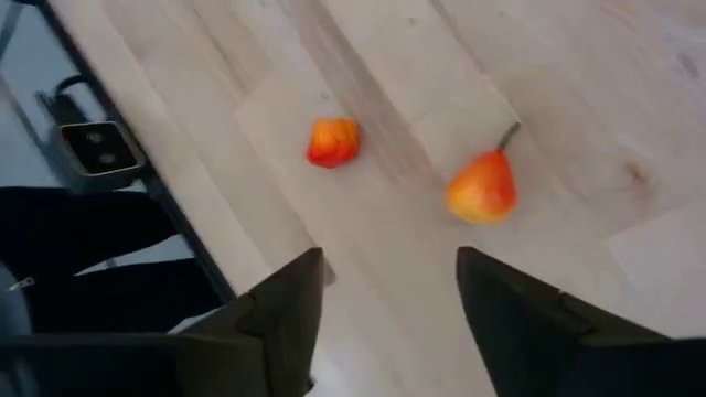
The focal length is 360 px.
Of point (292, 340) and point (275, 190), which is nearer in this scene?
point (292, 340)

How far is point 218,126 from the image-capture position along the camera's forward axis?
24.5 cm

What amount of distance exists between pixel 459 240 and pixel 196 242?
0.20 m

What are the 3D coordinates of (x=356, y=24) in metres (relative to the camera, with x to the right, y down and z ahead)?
(0.002, -0.097, 0.195)

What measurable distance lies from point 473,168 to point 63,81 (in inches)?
12.88

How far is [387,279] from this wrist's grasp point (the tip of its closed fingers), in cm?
12.5

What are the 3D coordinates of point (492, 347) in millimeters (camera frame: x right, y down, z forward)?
(33, 35, 84)

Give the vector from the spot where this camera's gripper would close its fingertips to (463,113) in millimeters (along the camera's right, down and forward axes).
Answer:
(46, -64, 75)

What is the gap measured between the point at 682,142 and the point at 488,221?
85mm

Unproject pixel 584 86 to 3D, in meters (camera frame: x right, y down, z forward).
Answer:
(0.104, -0.052, 0.159)

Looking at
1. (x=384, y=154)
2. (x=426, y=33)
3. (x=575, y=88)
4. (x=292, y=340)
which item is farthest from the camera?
(x=384, y=154)

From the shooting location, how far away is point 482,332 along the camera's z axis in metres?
0.09

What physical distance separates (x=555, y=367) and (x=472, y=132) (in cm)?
14.1

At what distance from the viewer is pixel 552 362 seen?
63 mm

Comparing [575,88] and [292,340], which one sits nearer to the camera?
[292,340]

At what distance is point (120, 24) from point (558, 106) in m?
0.29

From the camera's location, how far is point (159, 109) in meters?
0.27

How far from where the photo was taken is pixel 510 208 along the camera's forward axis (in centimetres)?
16.9

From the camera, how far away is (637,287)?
170 millimetres

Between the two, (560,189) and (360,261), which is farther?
(360,261)

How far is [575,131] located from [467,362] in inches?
5.78

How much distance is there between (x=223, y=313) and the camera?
6.6 centimetres

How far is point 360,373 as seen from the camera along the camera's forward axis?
26.0 centimetres

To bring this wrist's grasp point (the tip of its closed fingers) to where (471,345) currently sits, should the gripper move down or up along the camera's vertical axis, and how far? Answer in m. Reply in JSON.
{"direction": "down", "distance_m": 0.069}

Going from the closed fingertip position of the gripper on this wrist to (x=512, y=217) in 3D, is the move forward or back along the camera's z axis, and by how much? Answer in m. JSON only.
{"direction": "forward", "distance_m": 0.078}

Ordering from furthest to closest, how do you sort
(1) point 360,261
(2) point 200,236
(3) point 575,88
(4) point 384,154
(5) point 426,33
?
(2) point 200,236, (1) point 360,261, (4) point 384,154, (5) point 426,33, (3) point 575,88

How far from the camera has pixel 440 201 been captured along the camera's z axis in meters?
0.20
